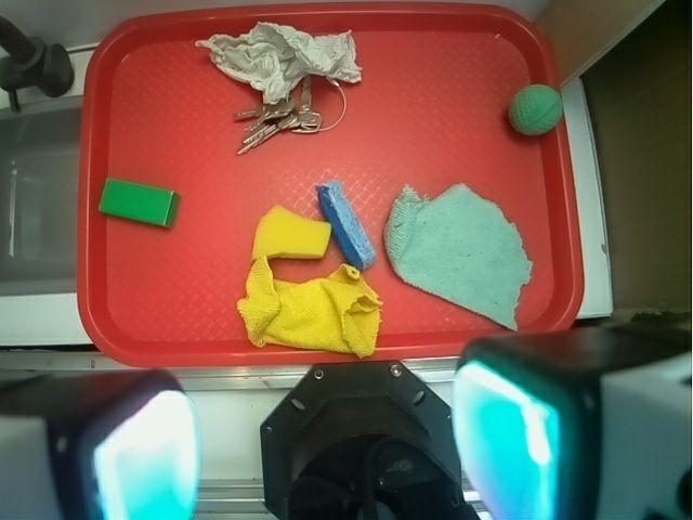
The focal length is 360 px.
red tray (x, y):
<194, 335>
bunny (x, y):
No bunny visible.
